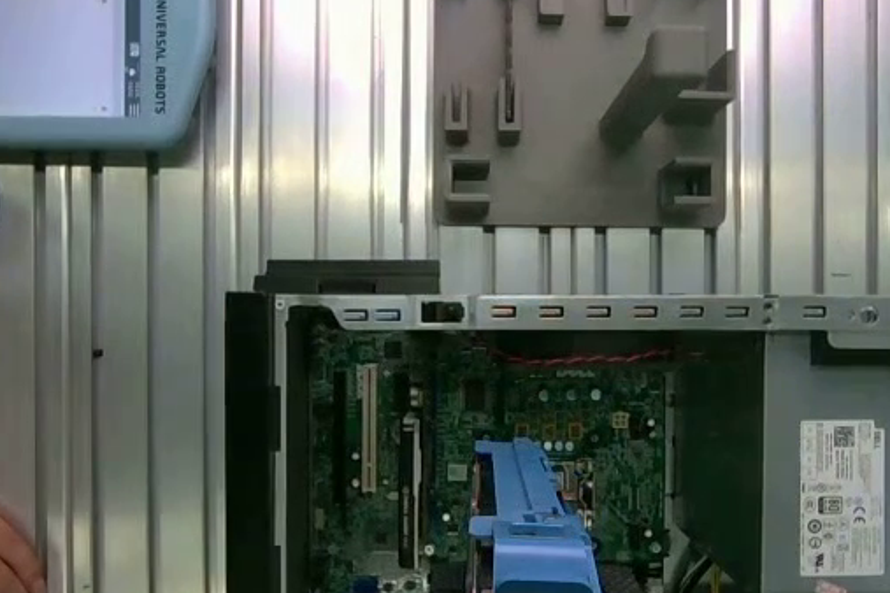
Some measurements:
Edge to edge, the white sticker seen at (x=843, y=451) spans 4.2 cm.
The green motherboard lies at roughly 48.0 cm from the camera.
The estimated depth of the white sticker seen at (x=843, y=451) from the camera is 34.5 cm.
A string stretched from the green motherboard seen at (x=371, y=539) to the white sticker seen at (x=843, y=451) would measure 30.2 cm.
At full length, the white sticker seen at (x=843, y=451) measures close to 7.7 cm.
